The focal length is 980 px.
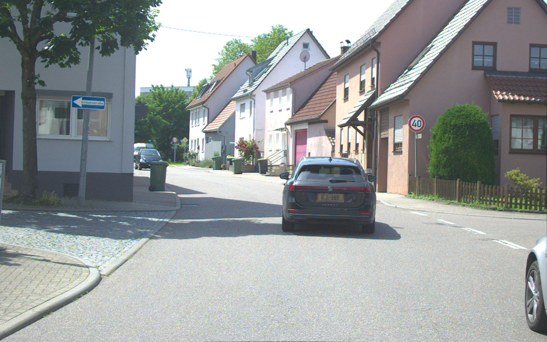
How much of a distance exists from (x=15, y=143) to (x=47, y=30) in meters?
5.25

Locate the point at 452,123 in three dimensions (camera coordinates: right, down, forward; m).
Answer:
(6.06, -1.47, 32.74)

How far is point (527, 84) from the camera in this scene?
34.1 m

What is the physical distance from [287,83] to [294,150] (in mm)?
6129

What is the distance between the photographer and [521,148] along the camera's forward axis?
33.6 metres

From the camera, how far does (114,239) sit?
17.1 m

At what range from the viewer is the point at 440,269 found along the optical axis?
529 inches

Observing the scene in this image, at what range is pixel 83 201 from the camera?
24267 mm

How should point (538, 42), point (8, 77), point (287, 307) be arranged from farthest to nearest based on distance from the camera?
point (538, 42), point (8, 77), point (287, 307)

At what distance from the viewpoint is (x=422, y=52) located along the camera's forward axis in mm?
39670

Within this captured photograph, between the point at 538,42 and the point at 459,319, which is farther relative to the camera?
the point at 538,42

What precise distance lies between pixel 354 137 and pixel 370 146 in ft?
16.3

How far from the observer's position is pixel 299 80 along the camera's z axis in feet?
205

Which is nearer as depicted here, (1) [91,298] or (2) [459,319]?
(2) [459,319]

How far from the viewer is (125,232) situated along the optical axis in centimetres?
1825

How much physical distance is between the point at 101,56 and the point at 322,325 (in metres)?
17.6

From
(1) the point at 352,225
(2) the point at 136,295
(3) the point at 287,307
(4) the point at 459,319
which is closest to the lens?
(4) the point at 459,319

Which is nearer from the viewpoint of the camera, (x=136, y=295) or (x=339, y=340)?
(x=339, y=340)

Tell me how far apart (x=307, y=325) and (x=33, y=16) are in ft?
46.5

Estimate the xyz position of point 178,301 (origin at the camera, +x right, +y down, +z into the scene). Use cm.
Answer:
(-99, 142, 1040)

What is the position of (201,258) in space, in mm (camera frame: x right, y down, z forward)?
(-1055, 1372, 14767)

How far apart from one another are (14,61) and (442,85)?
15893mm

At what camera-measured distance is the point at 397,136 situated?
123 feet
